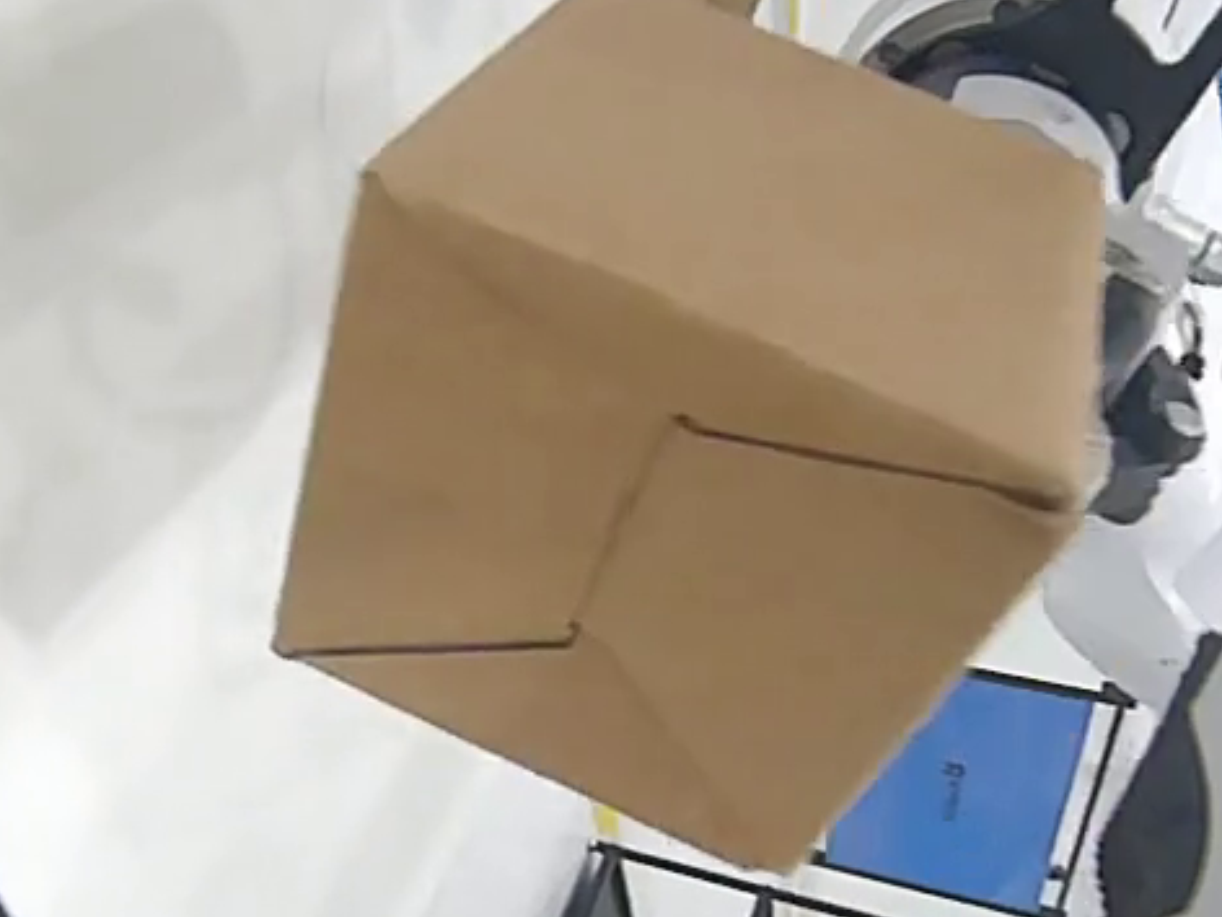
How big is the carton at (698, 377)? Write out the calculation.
Physical span ≈ 11.3 cm
Edge pixels: (421, 718), (928, 96)
Apparent span = √((928 - 421)² + (718 - 96)²) = 802 px
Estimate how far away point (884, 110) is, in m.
0.167
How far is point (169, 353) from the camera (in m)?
0.265
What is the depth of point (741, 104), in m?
0.157
